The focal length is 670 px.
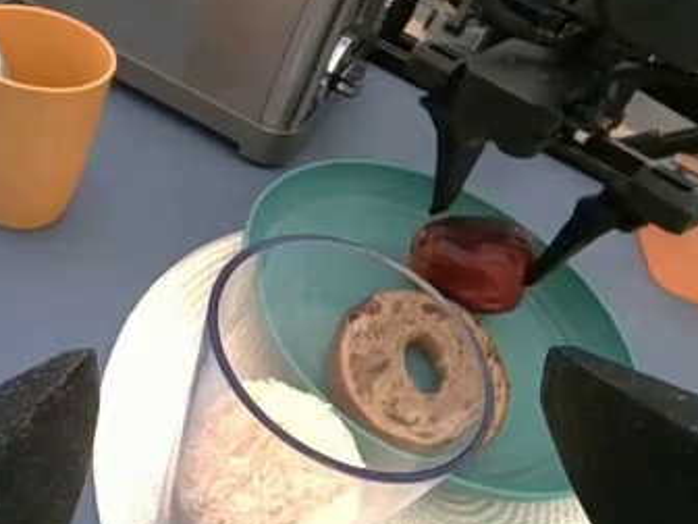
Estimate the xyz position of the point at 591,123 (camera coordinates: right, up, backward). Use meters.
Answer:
(0.117, 0.068, -0.351)

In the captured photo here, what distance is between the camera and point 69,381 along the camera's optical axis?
89 mm

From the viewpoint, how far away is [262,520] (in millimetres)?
191

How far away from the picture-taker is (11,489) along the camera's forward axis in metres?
0.073

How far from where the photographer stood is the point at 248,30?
44.4 cm

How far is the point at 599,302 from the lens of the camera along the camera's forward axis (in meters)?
0.466

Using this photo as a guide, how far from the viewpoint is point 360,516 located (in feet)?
0.603

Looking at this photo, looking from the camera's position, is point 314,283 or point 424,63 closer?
point 314,283

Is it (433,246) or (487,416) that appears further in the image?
(433,246)

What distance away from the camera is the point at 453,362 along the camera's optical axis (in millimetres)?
215

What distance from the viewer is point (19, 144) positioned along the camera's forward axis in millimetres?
317

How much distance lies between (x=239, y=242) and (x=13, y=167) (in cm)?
14.6

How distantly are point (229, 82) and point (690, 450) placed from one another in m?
0.432

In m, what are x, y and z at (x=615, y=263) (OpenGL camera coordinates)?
(0.224, -0.001, -0.609)

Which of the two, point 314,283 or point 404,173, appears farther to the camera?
point 404,173

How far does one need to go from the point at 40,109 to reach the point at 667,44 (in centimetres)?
27.6

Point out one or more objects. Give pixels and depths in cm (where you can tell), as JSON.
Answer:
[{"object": "orange cup", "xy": [23, 113], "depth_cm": 30.3}, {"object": "small milk glass", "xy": [300, 433]}]

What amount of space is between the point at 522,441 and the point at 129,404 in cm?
21.9
